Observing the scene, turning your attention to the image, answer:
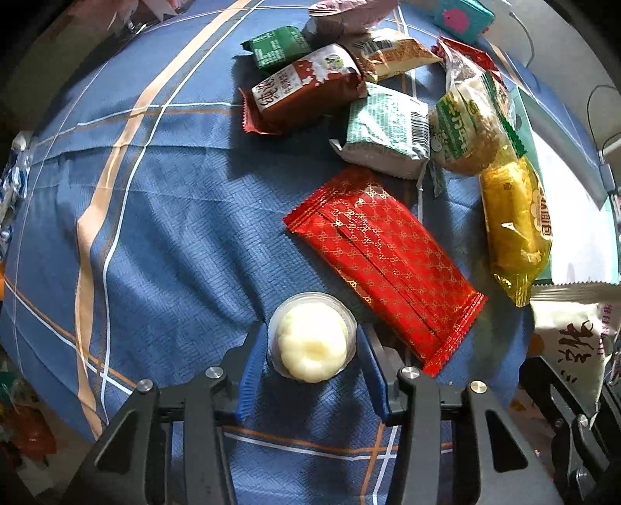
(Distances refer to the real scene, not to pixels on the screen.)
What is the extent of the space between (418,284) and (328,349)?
0.213 ft

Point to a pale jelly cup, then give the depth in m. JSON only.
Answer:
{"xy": [311, 346], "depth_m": 0.099}

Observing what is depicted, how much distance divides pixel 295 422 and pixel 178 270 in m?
0.107

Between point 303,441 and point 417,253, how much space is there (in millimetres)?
127

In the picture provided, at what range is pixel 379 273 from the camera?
124 mm

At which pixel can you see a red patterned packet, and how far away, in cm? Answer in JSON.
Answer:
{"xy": [384, 264], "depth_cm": 12.5}

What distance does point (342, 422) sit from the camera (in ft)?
0.367

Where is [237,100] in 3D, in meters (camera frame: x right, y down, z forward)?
(-0.051, -0.118, 0.134)

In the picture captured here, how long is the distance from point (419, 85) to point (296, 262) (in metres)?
0.186

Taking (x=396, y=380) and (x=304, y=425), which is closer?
(x=396, y=380)

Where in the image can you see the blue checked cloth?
(175, 233)

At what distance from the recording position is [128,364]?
4.55 inches

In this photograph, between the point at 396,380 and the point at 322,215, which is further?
the point at 322,215

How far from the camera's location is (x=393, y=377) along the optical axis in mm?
74

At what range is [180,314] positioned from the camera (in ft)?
0.393

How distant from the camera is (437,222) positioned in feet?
0.437

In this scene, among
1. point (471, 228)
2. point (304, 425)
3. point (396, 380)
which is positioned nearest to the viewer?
point (396, 380)

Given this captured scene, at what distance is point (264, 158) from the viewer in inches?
5.13

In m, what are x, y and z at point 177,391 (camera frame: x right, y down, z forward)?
(-0.048, 0.046, 0.069)

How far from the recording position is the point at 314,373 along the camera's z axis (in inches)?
3.80
